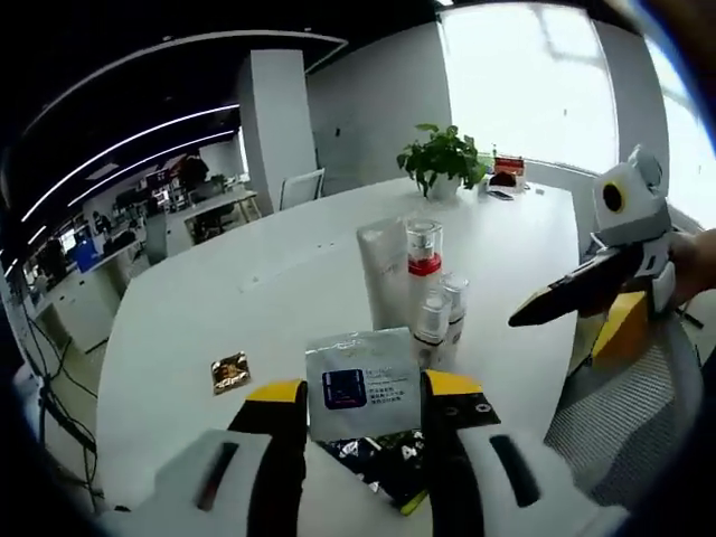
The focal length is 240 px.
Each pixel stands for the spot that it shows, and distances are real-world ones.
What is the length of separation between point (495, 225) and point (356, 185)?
291.4 cm

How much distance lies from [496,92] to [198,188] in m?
4.026

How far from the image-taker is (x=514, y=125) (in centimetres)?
163.1

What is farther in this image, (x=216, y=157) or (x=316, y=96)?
(x=216, y=157)

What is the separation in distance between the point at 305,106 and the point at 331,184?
138.3 centimetres

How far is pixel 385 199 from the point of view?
1.042 meters

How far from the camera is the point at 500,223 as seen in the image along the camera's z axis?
0.674 meters

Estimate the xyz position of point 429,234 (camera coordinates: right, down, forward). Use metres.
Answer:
(0.068, -0.034, 0.235)

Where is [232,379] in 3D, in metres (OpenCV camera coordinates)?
(-0.189, 0.162, 0.274)

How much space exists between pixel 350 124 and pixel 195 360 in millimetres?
3384

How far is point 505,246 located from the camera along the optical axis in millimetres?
528

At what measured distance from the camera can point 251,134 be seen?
2374 mm

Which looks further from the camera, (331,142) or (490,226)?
(331,142)

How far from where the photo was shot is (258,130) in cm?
221.7

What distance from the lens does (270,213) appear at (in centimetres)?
277.0

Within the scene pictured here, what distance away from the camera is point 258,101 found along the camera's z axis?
6.758 feet

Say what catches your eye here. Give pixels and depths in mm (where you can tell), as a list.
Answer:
- small gold sachet [231, 371]: 287 mm
- silver sachet [364, 378]: 115 mm
- white tube [383, 269]: 204 mm
- mesh chair [632, 414]
- white table [280, 291]: 470 mm
- red band [424, 267]

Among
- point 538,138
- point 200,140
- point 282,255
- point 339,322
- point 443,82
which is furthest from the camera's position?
point 200,140
